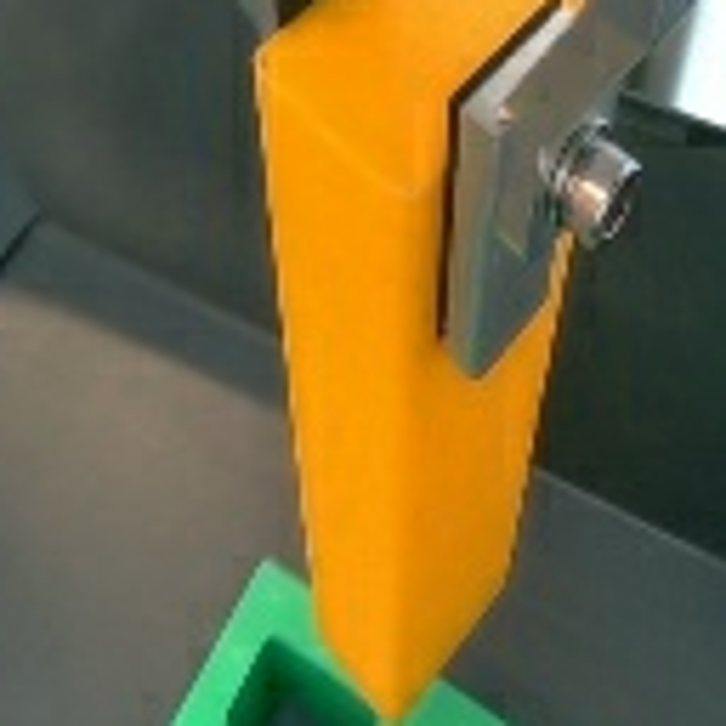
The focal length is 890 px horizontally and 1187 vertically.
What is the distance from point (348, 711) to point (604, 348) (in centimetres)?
16.6

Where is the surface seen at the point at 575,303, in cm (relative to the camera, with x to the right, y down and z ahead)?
(9.5, -2.0, 40.0)

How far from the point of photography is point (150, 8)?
17.01 inches

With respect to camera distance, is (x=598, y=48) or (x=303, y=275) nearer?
(x=598, y=48)

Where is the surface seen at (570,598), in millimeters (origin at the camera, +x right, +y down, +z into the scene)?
(97, 83, 414)

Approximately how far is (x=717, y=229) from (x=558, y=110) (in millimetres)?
264

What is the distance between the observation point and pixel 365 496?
0.175m

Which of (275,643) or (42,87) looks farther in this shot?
(42,87)

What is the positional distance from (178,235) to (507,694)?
25.5cm

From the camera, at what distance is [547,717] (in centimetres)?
38.7

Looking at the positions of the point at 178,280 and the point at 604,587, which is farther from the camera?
the point at 178,280

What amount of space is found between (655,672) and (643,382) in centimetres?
9.8

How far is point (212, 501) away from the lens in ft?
1.454

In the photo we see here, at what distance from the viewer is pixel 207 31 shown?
0.425m

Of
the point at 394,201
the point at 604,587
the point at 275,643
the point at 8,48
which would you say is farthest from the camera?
the point at 8,48

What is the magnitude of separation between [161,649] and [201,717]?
0.074 meters

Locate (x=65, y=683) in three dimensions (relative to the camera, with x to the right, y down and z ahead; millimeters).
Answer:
(-137, 111, 399)

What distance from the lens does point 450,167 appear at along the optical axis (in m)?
0.123

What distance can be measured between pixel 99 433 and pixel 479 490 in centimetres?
31.7

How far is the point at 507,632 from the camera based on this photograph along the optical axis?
406mm

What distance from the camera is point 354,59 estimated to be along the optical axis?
0.128 metres

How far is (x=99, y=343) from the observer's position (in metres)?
0.494

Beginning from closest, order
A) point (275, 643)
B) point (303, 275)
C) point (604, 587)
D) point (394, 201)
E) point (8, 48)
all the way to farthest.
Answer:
point (394, 201), point (303, 275), point (275, 643), point (604, 587), point (8, 48)
